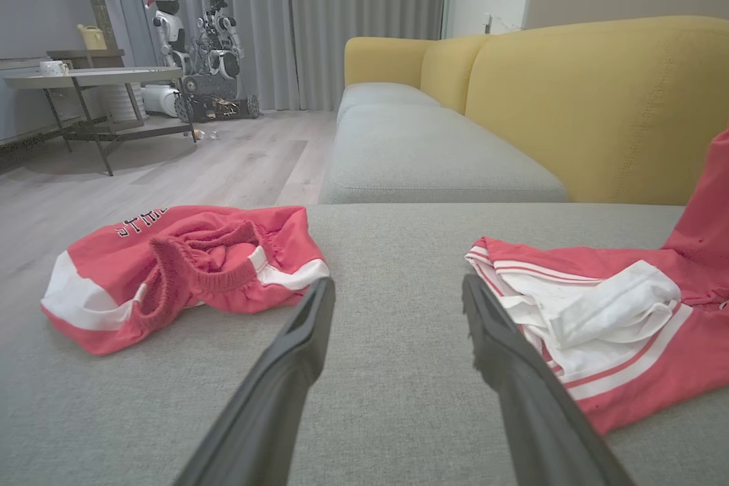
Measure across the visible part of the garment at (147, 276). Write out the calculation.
Actual size ≈ 22.3 cm
Opposite edges: (42, 305), (308, 234)
Size in the image = √((308 − 42)² + (305 − 234)²) = 275 px
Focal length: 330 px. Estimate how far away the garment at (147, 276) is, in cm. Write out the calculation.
Depth = focal length × actual size ÷ size in the image = 330 × 22.3 ÷ 275 = 26.8 cm
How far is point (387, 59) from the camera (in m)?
2.56
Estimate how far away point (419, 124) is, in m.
1.08
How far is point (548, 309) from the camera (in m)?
0.26
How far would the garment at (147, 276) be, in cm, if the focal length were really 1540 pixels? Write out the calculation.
Depth = focal length × actual size ÷ size in the image = 1540 × 22.3 ÷ 275 = 124.9 cm
